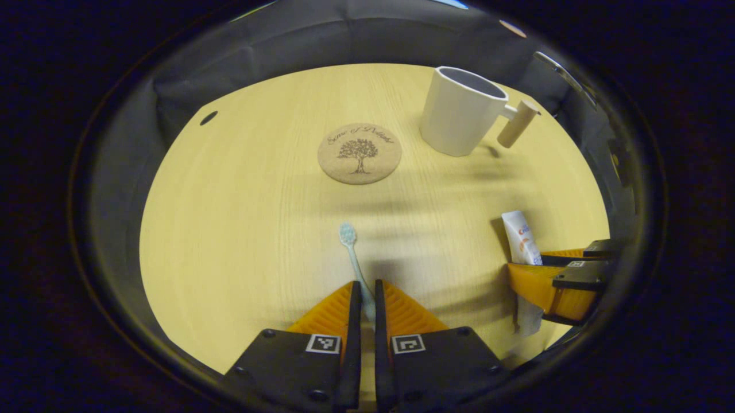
Set the gripper width for the coaster @ column 358, row 155: how wide is it? Use inches. Leave out the unit.
3.7
Could you estimate how far the coaster @ column 358, row 155 is from the camera? Use inches. Leave out the unit.
7.5
distance from camera to the cup @ column 465, row 105? Use inches. Leave out the unit.
4.9
